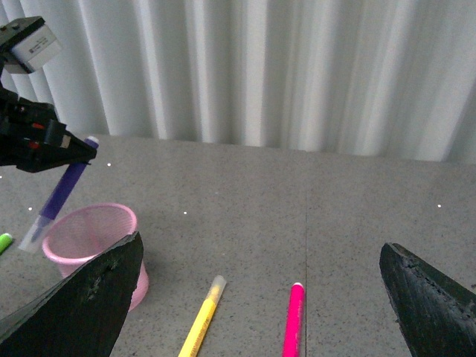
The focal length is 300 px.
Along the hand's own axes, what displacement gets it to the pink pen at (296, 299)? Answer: 5.7 cm right / 21.1 cm down / 14.6 cm forward.
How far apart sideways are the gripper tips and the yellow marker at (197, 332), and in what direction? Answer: 4.9 cm left.
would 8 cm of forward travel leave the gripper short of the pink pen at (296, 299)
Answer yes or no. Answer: Yes.
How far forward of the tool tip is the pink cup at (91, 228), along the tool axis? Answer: 19.6 cm.
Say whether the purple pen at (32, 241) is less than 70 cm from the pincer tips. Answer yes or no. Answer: Yes.
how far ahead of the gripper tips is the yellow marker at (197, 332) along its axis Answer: 10.5 cm.
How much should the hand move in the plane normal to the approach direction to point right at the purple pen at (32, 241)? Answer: 21.7 cm left / 13.2 cm down.
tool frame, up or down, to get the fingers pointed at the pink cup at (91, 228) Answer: Down.
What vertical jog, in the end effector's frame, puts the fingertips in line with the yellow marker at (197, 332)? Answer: 21.0 cm down.
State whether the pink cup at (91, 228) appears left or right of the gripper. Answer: Left.
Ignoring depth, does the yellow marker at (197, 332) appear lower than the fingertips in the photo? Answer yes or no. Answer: Yes.
